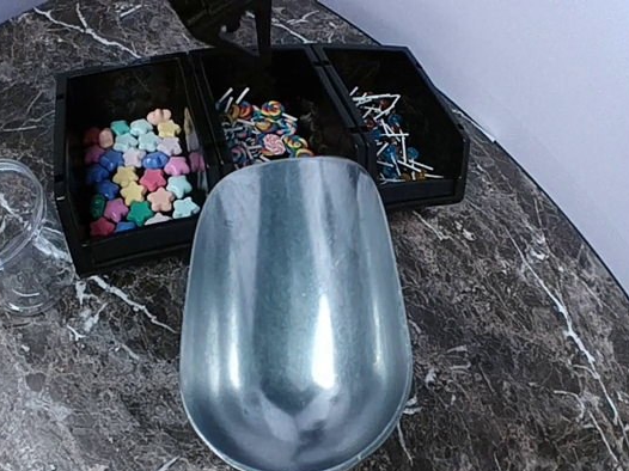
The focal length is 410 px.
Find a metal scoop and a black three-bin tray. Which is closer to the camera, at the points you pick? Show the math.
Metal scoop: at (295, 352), depth ≈ 11.1 cm
Black three-bin tray: at (312, 78), depth ≈ 35.1 cm
Comparison: 11.1 < 35.1
Closer to the camera: metal scoop
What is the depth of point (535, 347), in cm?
37.4
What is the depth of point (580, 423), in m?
0.353
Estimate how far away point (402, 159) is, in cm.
40.5
